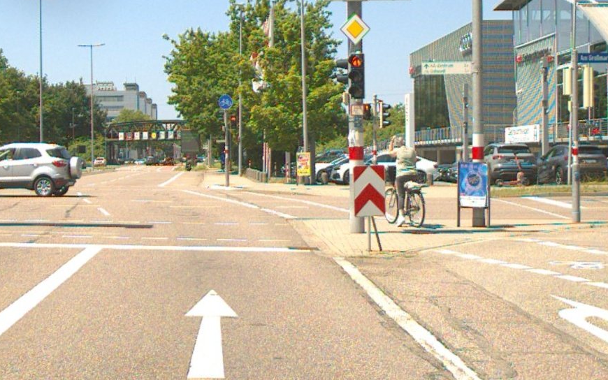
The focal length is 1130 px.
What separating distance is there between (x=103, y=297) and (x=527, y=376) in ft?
17.0

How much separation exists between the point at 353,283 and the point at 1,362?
6.00m

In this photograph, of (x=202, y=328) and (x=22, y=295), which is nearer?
(x=202, y=328)

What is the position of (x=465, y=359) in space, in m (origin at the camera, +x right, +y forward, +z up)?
(1.24, 8.82, -1.25)

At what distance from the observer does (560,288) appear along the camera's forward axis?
44.2 feet

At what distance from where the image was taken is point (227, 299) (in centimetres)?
1190

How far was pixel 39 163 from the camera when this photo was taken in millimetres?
35600

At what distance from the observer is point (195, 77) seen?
78.0 meters

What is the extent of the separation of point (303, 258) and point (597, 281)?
14.0 feet

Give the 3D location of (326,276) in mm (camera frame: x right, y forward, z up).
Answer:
(275, 14163, -1034)

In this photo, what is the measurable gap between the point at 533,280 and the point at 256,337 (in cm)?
567

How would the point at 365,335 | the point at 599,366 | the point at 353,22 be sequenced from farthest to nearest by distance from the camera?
the point at 353,22 > the point at 365,335 > the point at 599,366

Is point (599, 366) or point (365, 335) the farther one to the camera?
point (365, 335)

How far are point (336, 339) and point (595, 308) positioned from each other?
11.8ft

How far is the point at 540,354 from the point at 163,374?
3183 mm

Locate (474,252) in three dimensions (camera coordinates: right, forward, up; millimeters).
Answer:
(2617, 17597, -919)

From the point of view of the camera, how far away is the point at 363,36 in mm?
21142

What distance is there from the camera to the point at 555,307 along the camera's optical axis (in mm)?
11846

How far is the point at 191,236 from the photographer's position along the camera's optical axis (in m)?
20.1

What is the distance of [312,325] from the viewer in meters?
10.3

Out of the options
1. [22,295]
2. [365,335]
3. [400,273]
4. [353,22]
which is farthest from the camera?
[353,22]

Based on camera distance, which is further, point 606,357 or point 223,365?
point 606,357

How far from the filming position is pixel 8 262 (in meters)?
15.0
